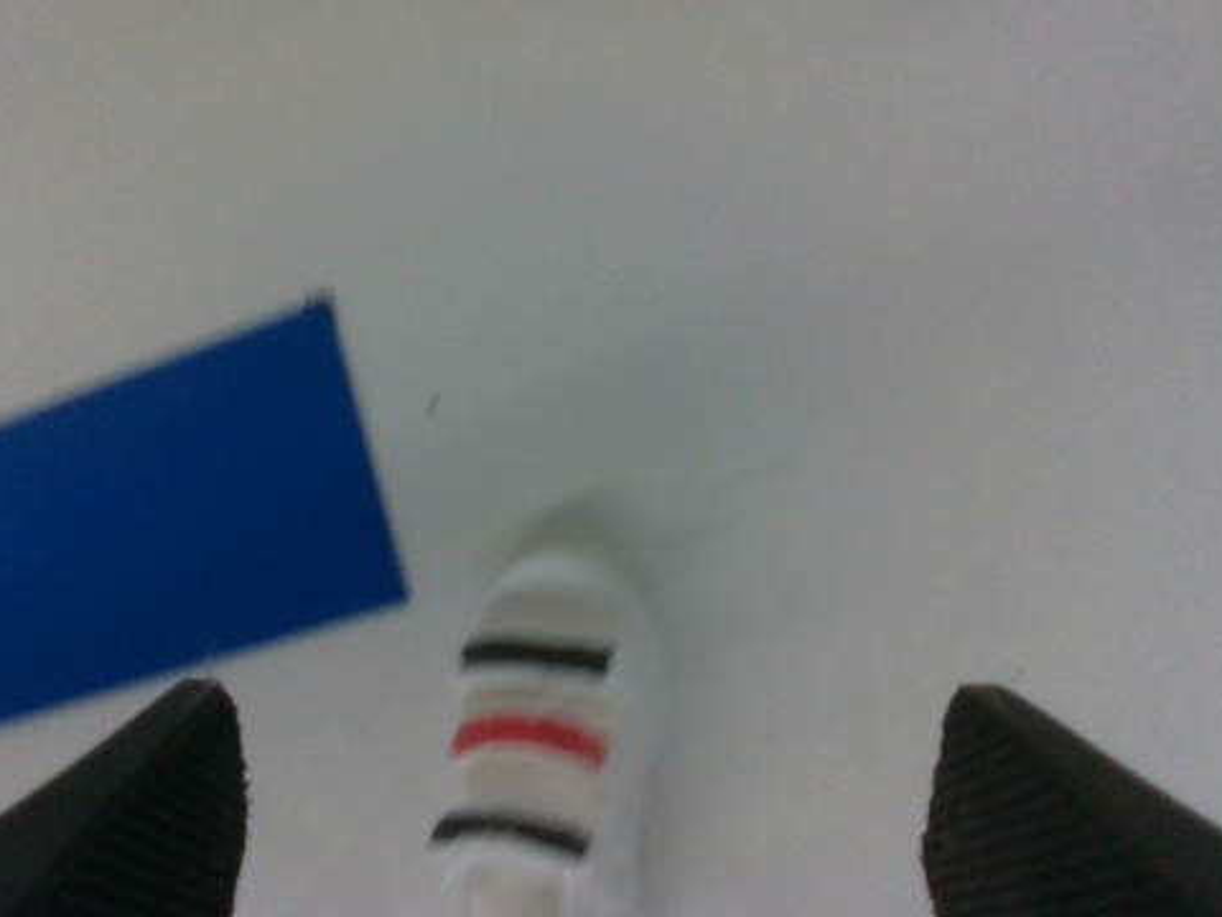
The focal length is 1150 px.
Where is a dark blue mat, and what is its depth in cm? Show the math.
Location: (115, 520)
Edge pixels: (70, 398), (154, 676)
Size in the image = √((154 − 70)² + (676 − 398)²) = 290 px
True size ≈ 9.7 cm
Distance = focal length × true size ÷ size in the image = 1150 × 9.7 ÷ 290 = 38.5 cm
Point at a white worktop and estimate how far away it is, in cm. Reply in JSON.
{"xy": [930, 304], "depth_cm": 29.4}
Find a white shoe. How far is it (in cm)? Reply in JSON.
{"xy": [548, 727], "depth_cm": 27.5}
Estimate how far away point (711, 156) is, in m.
0.32
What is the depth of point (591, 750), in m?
0.27
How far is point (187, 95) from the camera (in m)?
0.38
